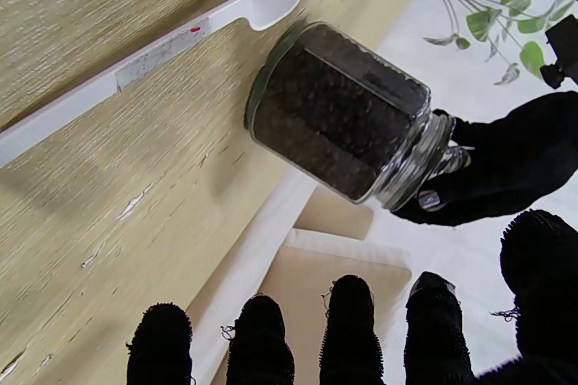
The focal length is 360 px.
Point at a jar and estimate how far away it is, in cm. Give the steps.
Position in the image: (340, 116)
Opposite edges: (265, 65), (436, 174)
Size in the image = sqrt((436 - 265)**2 + (174 - 65)**2) = 203 px
Physical size ~ 15.3 cm
Depth = focal length * physical size / size in the image = 360 * 15.3 / 203 = 27.1 cm
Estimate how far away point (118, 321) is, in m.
0.295
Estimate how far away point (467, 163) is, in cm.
28.8
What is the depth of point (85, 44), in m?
0.119
